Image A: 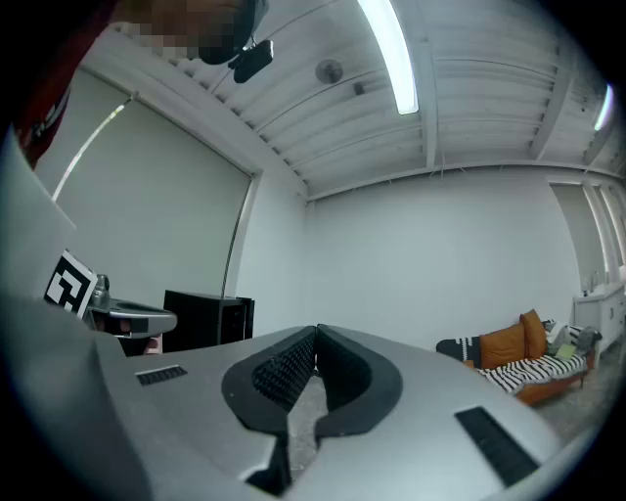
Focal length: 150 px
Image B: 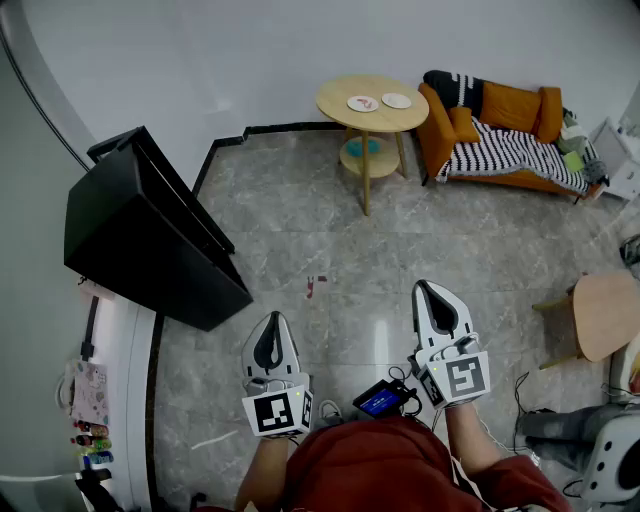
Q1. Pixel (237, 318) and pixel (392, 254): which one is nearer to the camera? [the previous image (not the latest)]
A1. pixel (237, 318)

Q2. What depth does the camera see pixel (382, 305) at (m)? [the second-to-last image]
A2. 1.72 m

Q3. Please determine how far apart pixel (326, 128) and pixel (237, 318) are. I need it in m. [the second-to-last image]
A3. 2.31 m

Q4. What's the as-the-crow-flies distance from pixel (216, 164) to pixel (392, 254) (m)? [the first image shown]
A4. 2.60 m

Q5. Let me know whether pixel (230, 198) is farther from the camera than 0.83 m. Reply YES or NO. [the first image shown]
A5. YES

